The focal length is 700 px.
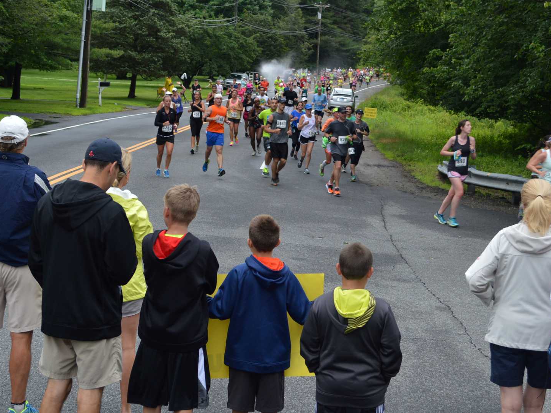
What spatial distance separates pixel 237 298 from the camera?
4.00 m

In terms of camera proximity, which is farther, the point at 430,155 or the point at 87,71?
the point at 87,71

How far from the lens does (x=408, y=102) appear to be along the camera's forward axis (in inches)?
1992

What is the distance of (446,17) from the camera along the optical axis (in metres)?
21.5

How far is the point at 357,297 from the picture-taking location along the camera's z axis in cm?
361

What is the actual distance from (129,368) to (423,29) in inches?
941

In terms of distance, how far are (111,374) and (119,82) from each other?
6806 centimetres

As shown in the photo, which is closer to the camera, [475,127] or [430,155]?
[430,155]

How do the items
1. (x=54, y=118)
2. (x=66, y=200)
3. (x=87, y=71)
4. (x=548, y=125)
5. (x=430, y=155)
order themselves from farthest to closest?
(x=87, y=71) > (x=54, y=118) > (x=430, y=155) > (x=548, y=125) > (x=66, y=200)

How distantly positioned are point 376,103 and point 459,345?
150 ft

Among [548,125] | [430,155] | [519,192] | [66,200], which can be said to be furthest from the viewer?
[430,155]

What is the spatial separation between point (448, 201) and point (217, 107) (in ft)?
20.2

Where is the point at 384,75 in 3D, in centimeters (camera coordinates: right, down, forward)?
(622, -744, 3970)

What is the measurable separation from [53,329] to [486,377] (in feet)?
11.7

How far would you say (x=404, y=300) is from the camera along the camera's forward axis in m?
7.71

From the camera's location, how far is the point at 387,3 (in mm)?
27250

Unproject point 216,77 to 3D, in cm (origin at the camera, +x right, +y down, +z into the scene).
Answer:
(-590, -1299, 7066)

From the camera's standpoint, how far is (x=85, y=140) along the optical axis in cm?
2163

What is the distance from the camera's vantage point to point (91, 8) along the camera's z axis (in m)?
34.7

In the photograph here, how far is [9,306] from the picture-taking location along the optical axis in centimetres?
448

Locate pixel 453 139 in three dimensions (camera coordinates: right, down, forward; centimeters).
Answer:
(310, -116, 1213)

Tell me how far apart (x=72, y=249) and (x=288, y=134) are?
13.0 m

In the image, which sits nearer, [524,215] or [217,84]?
[524,215]
